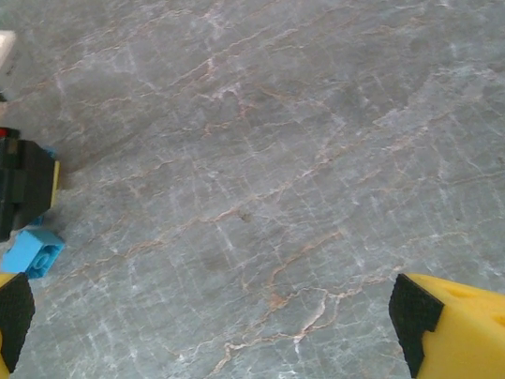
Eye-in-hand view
The loose blue brick at [32, 252] would linger in the frame longest under a pan in which direction, left or right?
=> Left.
For a narrow frame that holds only half the photo, right or left, which half should go in so the loose blue brick at [32, 252] is included?
=> Left.
